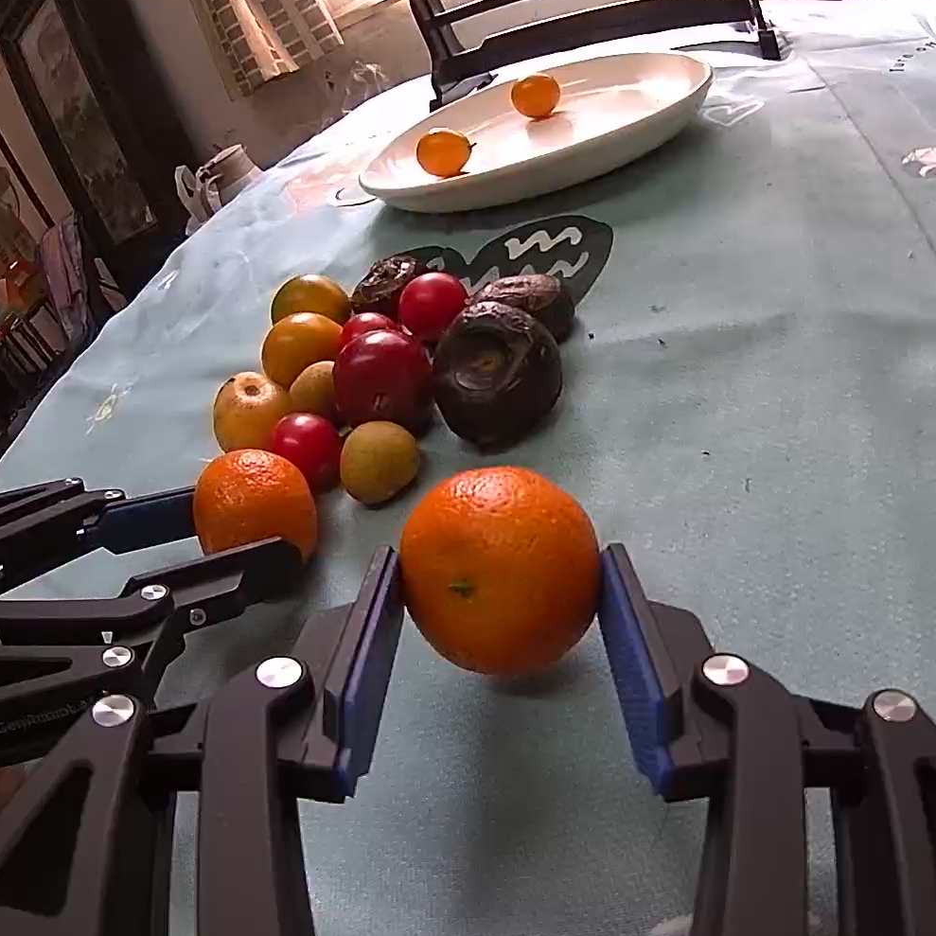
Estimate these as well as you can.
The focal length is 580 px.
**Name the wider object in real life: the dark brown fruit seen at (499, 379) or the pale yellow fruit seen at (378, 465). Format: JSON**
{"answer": "dark brown fruit"}

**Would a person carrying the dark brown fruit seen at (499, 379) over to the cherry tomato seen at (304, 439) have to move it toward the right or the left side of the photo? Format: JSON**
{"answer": "left"}

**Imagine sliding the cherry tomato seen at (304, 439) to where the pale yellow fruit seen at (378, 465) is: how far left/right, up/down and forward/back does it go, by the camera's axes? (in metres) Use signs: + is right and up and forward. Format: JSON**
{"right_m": 0.032, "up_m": -0.007, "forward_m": -0.020}

